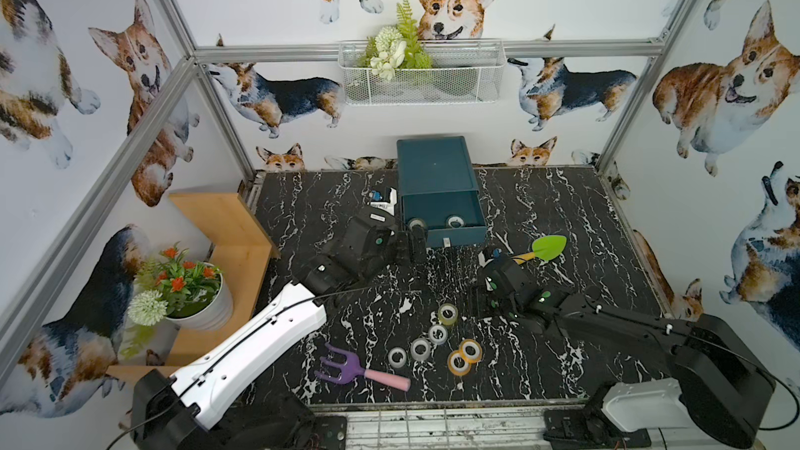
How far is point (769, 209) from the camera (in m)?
0.706
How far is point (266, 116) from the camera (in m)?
1.109
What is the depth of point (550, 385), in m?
0.820
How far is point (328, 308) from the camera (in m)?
0.513
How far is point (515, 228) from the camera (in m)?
1.091
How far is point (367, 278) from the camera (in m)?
0.579
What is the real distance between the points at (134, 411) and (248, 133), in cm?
87.7
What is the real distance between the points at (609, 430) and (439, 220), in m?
0.518
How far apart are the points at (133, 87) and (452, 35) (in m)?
0.717
